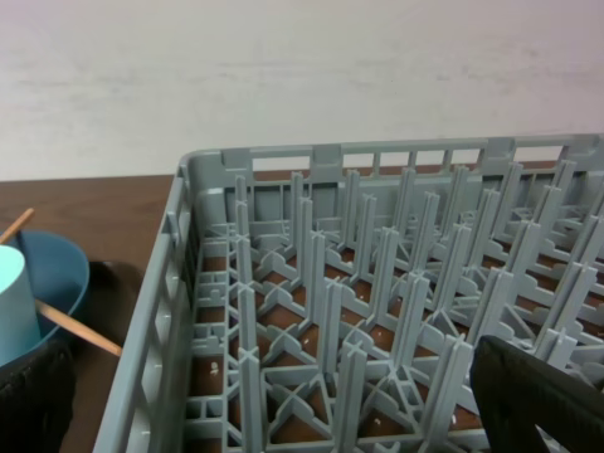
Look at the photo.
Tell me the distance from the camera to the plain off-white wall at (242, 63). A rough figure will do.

53 centimetres

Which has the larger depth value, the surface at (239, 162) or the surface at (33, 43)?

the surface at (33, 43)

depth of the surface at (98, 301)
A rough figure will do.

35 centimetres

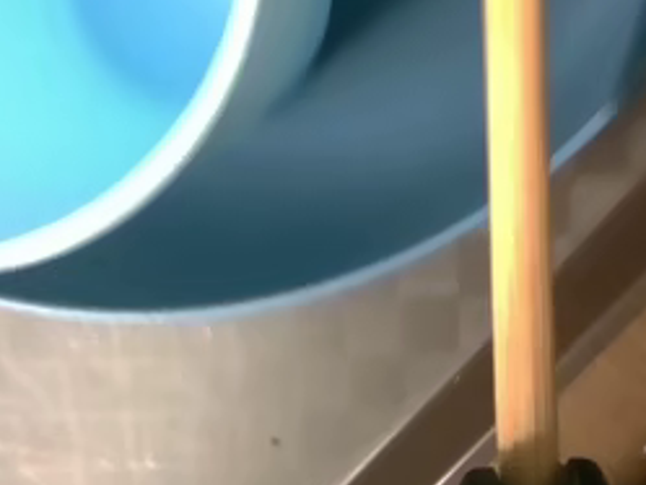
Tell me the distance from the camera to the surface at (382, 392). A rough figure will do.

19 centimetres

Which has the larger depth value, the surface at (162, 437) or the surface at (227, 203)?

the surface at (162, 437)

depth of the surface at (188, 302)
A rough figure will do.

14 centimetres

